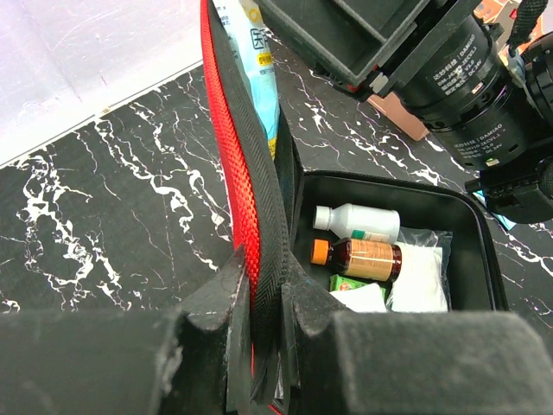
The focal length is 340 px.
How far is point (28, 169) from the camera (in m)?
0.472
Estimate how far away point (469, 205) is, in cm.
38.2
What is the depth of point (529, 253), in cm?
44.6
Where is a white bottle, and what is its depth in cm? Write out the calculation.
Location: (350, 220)
Edges: (315, 217), (399, 226)
Apparent size = sqrt((399 - 315)**2 + (226 - 217)**2) = 84 px
Real size ~ 10.0 cm
Depth = focal length * real size / apparent size = 340 * 10.0 / 84 = 40.5 cm
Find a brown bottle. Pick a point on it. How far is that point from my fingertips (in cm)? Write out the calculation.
Where the fingertips would meet: at (266, 252), depth ~ 14.9 cm
Brown bottle: at (359, 258), depth ~ 38.1 cm
Forward = object depth - fingertip depth = 38.1 - 14.9 = 23.2 cm
Right of the fingertips ~ 10.2 cm
Down from the fingertips ~ 3.6 cm
Distance = sqrt(forward**2 + right**2 + down**2) = sqrt(23.2**2 + 10.2**2 + 3.6**2) = 25.6 cm
